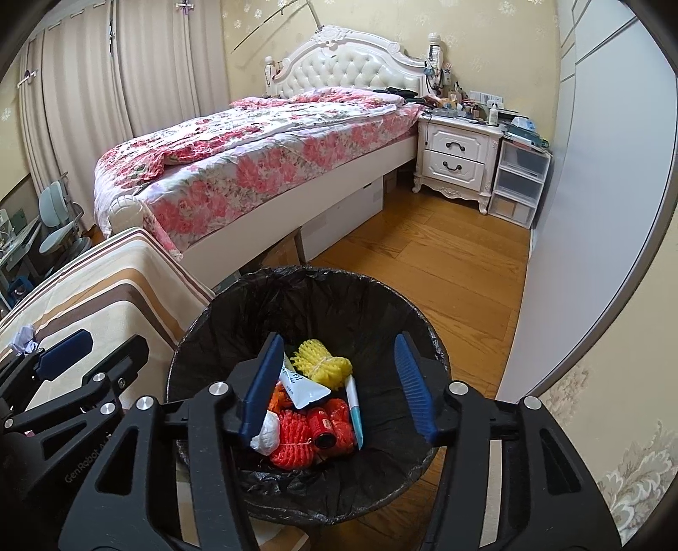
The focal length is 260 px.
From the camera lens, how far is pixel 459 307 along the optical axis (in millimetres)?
947

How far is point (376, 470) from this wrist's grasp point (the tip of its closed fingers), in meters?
0.138

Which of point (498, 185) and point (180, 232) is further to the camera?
point (498, 185)

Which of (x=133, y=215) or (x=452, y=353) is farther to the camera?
(x=452, y=353)

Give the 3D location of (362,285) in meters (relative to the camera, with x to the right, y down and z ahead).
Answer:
(0.025, 0.013, 0.296)

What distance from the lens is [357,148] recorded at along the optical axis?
1.055 m

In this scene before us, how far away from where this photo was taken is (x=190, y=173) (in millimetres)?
563

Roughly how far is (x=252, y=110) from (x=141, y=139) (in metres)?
0.898

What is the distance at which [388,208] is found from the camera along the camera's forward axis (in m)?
1.543

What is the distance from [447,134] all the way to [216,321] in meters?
1.570

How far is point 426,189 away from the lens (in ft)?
5.678

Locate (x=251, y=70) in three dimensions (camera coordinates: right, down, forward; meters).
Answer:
(-1.044, -2.411, 2.273)

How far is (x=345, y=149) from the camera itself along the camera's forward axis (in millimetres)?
995

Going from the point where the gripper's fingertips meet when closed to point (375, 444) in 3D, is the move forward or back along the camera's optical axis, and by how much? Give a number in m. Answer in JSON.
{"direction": "forward", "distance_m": 0.076}

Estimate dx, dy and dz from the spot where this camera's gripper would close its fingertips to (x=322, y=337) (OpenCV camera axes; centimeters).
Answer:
(-2.5, 4.9, 21.2)

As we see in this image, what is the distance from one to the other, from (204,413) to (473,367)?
88.7cm

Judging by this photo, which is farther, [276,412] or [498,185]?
[498,185]

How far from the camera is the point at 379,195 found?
142.3 centimetres

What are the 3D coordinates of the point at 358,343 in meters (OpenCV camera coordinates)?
(0.023, 0.088, 0.320)

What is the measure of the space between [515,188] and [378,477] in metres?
1.671

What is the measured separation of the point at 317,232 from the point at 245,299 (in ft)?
2.875

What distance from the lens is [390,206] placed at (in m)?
1.561

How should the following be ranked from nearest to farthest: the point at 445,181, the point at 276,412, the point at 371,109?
the point at 276,412, the point at 371,109, the point at 445,181

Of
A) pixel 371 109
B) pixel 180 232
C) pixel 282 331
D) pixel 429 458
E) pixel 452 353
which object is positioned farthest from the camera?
pixel 371 109

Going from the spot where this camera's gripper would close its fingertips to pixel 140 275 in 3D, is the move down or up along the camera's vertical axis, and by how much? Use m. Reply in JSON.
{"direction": "up", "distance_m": 0.034}

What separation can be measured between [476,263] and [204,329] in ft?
3.916

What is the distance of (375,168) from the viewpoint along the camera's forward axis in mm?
1243
